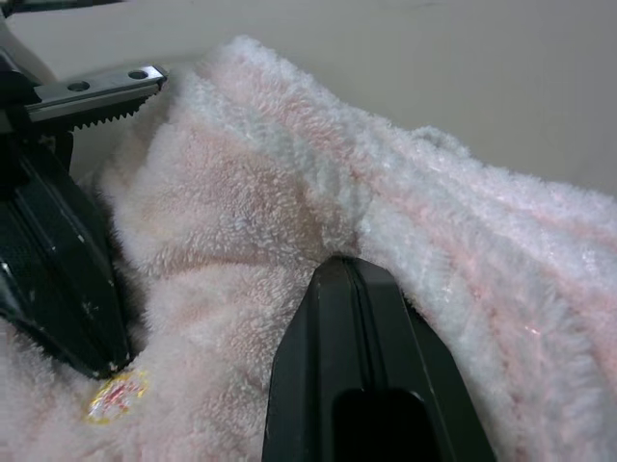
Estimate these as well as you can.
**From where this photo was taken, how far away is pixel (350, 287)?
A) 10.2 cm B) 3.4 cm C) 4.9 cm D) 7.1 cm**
D) 7.1 cm

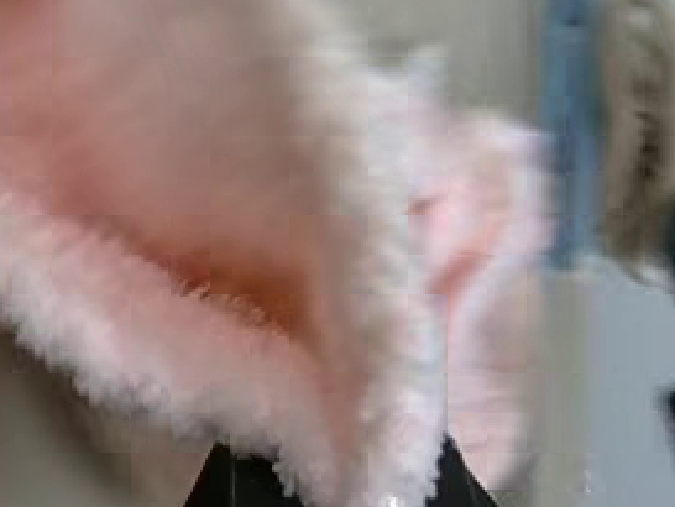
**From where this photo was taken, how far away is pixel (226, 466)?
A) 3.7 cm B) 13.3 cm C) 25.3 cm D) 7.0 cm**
D) 7.0 cm

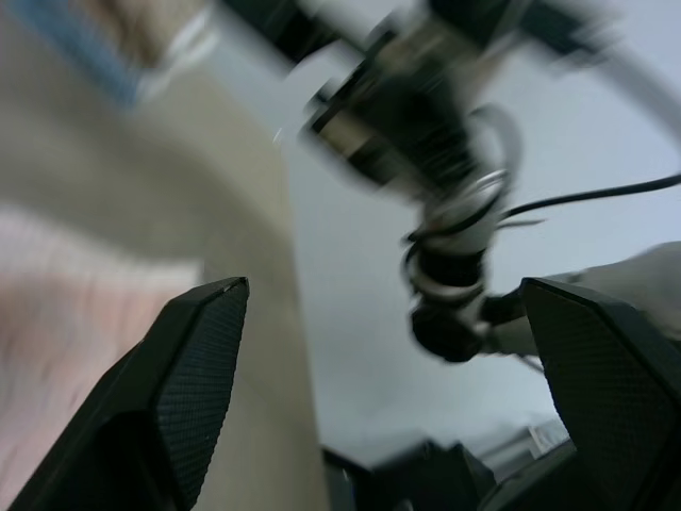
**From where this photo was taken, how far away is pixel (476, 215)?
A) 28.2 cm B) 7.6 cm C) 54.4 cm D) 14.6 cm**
A) 28.2 cm

